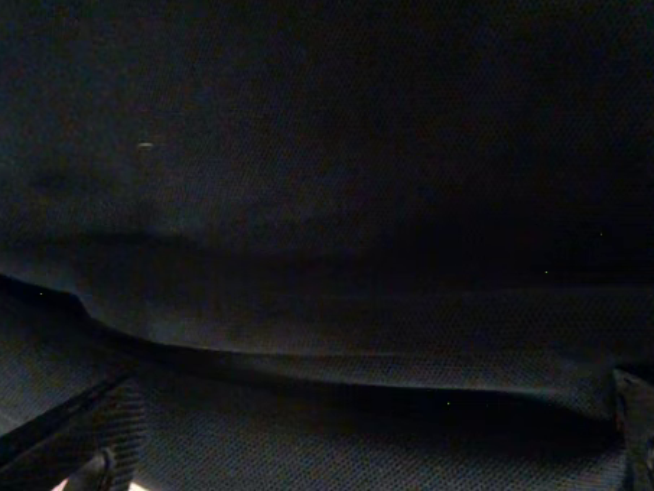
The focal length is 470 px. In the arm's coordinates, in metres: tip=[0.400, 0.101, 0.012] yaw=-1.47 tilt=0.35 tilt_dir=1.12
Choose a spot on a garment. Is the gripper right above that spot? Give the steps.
Garment: at (358, 200)
Going straight down, the gripper lands at: (385, 362)
Offset right in the image ≈ -0.008 m
Offset up in the image ≈ 0.037 m
Image right, in the arm's axes = (cos(yaw), sin(yaw)) = (cos(-1.47), sin(-1.47)) = (0.101, -0.995)
Image up, in the arm's axes = (-sin(yaw), cos(yaw)) = (0.995, 0.101)
Move = offset right × image right + offset up × image up = -0.008 × (0.101, -0.995) + 0.037 × (0.995, 0.101) = (0.036, 0.012) m
New position = tip + move = (0.400, 0.101) + (0.036, 0.012) = (0.436, 0.113) m
Distance to move = √(0.036² + 0.012²) = 0.038 m
Lined up (within 0.02 m)? 0.038 ≥ 0.02, so no
